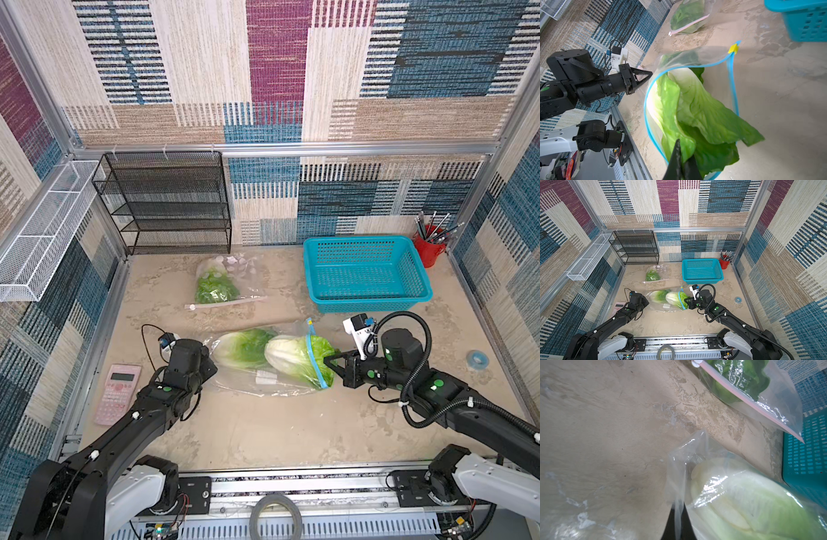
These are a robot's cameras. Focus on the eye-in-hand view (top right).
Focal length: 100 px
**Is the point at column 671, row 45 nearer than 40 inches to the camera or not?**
yes

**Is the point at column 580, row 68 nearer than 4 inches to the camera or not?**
no

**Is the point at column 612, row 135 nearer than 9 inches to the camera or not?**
no

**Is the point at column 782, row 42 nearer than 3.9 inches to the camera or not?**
no

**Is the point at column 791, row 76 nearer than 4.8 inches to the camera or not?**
no

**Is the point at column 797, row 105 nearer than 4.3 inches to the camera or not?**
no

